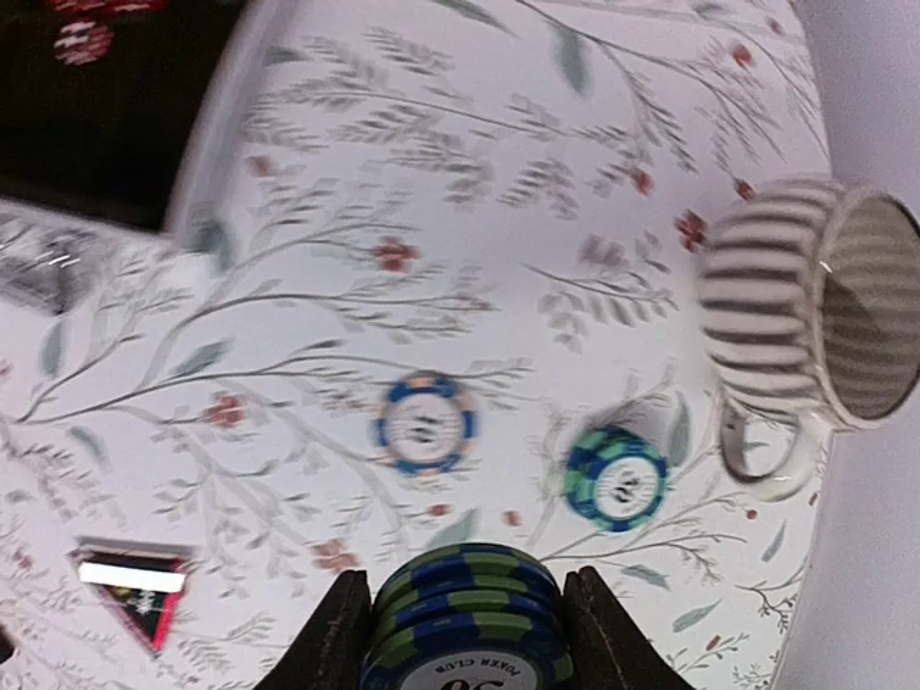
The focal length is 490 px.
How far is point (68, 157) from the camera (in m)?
0.138
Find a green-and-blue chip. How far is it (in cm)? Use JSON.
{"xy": [617, 479], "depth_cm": 18.1}
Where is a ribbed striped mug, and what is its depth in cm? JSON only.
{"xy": [784, 302], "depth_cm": 13.0}
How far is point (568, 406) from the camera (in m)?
0.193
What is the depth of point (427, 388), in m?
0.184
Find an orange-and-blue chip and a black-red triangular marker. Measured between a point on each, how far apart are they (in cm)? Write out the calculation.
Orange-and-blue chip: pixel (427, 423), depth ≈ 18.5 cm
Black-red triangular marker: pixel (134, 582), depth ≈ 17.4 cm
Difference across the image ≈ 16.2 cm
Depth difference = 18.5 − 17.4 = 1.1 cm
Distance = √(difference across the image² + depth difference²) = √(16.2² + 1.1²) = 16.2 cm
